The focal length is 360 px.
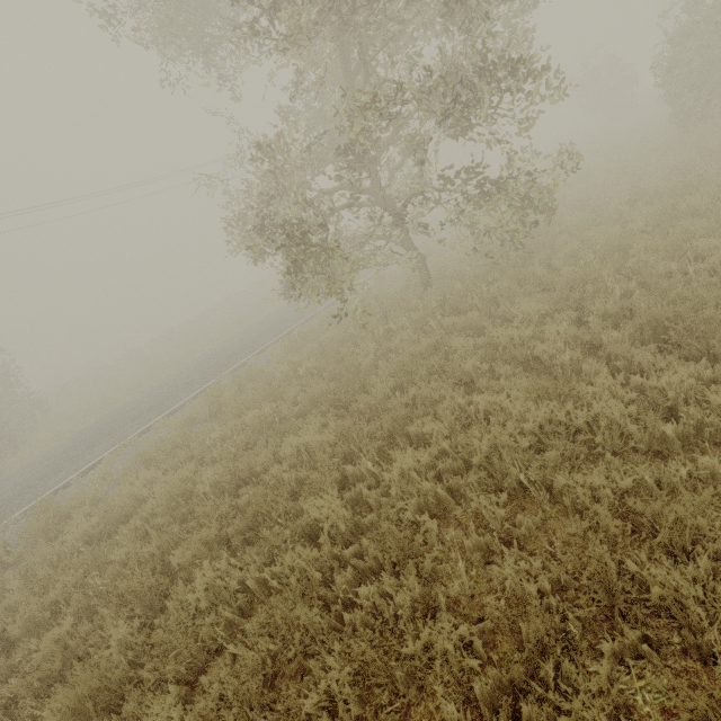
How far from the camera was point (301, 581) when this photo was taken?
3.79 m

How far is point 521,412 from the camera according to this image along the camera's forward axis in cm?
460

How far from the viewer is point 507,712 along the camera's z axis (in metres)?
2.37

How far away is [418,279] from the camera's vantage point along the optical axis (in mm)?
12898

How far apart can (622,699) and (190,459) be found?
849 cm

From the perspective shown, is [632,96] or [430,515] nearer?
[430,515]

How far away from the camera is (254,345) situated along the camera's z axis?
51.4ft

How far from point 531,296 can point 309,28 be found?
21.1ft

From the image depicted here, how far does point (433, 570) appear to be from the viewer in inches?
144

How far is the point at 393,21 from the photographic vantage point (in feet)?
23.8

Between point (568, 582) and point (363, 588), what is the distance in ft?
6.01

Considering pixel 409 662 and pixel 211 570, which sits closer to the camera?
pixel 409 662

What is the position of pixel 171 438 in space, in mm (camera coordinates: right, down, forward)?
(-4646, 1928, 8875)

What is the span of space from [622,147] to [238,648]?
25.8m

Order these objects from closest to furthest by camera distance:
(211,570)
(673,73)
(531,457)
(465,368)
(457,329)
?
(531,457) < (211,570) < (465,368) < (457,329) < (673,73)

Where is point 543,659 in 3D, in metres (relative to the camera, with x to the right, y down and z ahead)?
(1.31, 2.13, 2.57)

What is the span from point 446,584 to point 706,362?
12.5 ft

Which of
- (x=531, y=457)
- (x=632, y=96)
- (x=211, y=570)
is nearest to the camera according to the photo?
(x=531, y=457)

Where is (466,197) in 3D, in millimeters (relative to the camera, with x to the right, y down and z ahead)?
(2436, -3725, 8250)

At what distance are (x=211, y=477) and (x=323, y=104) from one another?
38.4 ft

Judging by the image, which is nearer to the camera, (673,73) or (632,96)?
(673,73)

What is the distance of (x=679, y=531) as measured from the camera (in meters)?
2.72

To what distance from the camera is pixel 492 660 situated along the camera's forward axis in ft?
9.32
